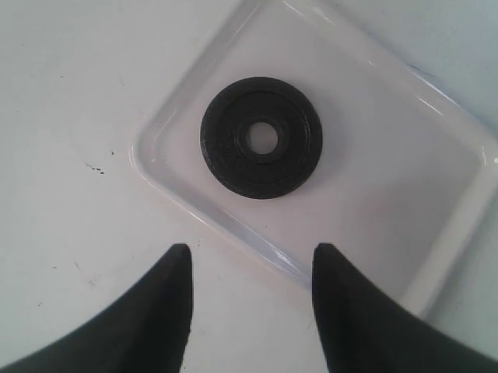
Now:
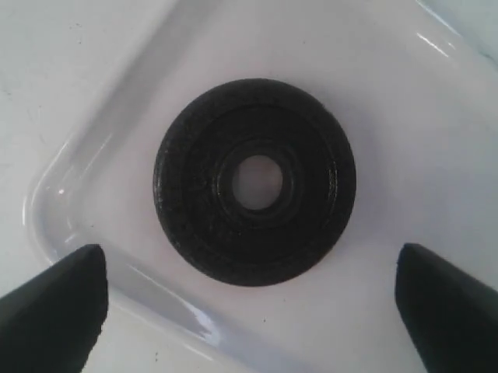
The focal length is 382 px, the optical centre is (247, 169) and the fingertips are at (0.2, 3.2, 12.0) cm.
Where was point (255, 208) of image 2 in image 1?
[261, 153]
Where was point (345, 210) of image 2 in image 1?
[315, 155]
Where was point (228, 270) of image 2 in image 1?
[242, 187]
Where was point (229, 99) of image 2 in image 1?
[245, 88]
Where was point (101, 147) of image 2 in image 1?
[174, 112]
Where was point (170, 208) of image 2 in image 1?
[209, 147]
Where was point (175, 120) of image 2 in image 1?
[214, 98]
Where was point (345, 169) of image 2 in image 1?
[315, 130]
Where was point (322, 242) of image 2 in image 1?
[301, 173]
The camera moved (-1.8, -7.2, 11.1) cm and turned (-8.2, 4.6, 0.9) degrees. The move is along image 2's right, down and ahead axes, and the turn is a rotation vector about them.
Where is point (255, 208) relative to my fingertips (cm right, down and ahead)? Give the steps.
Match in image 1: (261, 153)
Lens distortion: small
Corrected for the turn = (261, 153) rotated by (8.2, -4.6, -0.9) degrees = (230, 98)
Parallax in y = 98 - 208 = -110 px
Pixels from centre = 98 - 169 = -71 px
Depth = (focal length * move down - pixels from centre * move ahead) / parallax = (382 * (-7.2) - (-71) * 11.1) / (-110) = (-2750.4 - (-788.1)) / (-110) = -1962.3 / (-110) = 17.8 cm
Right of the camera = (x - centre x) * depth / focal length = (255 - 247) * 17.8 / 382 = 0.4 cm
Down from the camera = (y - centre y) * depth / focal length = (208 - 169) * 17.8 / 382 = 1.8 cm
From the fingertips = (right, down, depth) - fingertips = (0.4, 1.8, 17.8) - (0.2, 3.2, 12.0) = (0.2, -1.4, 5.8) cm
Between the fingers? no
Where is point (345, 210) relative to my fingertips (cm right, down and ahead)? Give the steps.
Match in image 1: (315, 155)
Lens distortion: small
Corrected for the turn = (315, 155) rotated by (8.2, -4.6, -0.9) degrees = (284, 99)
Parallax in y = 99 - 210 = -111 px
Pixels from centre = 99 - 169 = -70 px
Depth = (focal length * move down - pixels from centre * move ahead) / parallax = (382 * (-7.2) - (-70) * 11.1) / (-111) = (-2750.4 - (-777)) / (-111) = -1973.4 / (-111) = 17.8 cm
Right of the camera = (x - centre x) * depth / focal length = (345 - 247) * 17.8 / 382 = 4.6 cm
Down from the camera = (y - centre y) * depth / focal length = (210 - 169) * 17.8 / 382 = 1.9 cm
From the fingertips = (right, down, depth) - fingertips = (4.6, 1.9, 17.8) - (0.2, 3.2, 12.0) = (4.4, -1.3, 5.8) cm
Between the fingers? no
